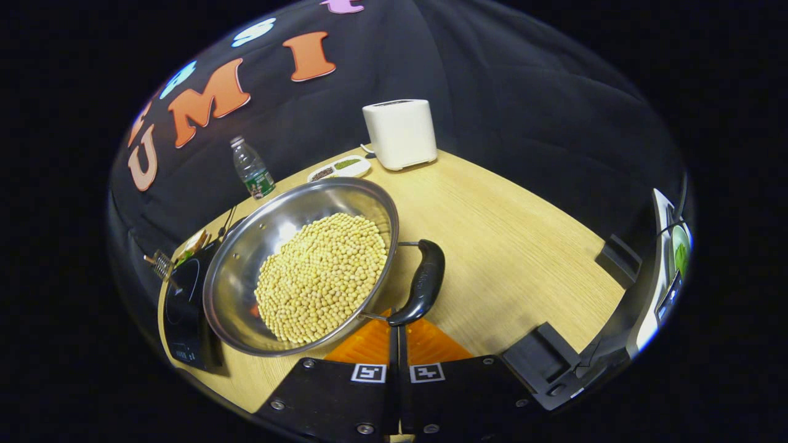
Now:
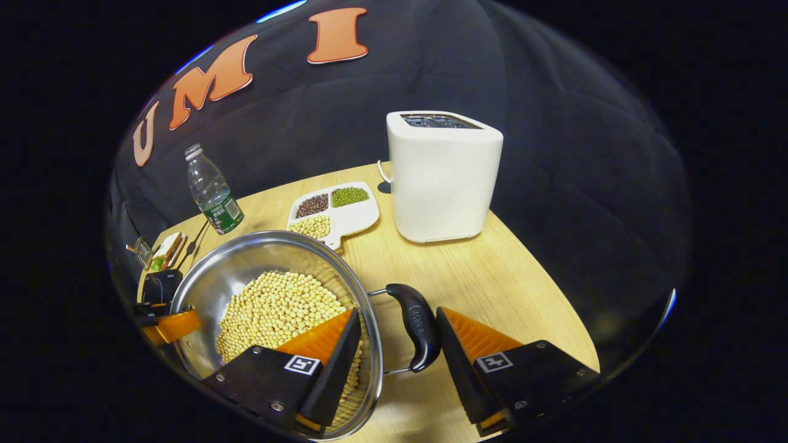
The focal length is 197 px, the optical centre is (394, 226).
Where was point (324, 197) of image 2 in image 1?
[328, 169]
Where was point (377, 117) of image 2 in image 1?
[354, 116]
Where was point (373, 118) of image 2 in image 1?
[351, 117]
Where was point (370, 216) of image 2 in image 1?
[365, 167]
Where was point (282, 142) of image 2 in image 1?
[285, 143]
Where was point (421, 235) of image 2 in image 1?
[398, 163]
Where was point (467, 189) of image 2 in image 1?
[416, 132]
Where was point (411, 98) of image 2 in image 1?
[377, 97]
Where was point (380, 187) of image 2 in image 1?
[367, 156]
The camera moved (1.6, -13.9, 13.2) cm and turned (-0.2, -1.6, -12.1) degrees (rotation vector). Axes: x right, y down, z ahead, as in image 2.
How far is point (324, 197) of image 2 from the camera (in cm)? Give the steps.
Same point in image 1: (328, 169)
Lens distortion: too large to triangulate
Estimated depth: about 34.7 cm
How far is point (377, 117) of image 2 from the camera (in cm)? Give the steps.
Same point in image 1: (354, 116)
Lens distortion: too large to triangulate
Estimated depth: about 46.1 cm
